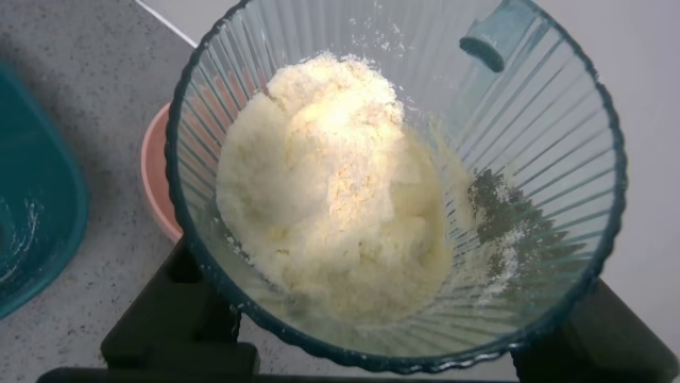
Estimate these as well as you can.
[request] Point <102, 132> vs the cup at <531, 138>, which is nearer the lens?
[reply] The cup at <531, 138>.
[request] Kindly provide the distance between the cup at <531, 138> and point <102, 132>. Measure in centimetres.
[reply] About 31.6 cm.
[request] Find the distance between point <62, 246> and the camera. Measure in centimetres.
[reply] About 18.4 cm.
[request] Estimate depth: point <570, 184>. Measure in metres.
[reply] About 0.088 m.
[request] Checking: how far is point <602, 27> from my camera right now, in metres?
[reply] About 0.243 m.
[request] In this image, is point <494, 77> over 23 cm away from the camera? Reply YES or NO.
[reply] NO.
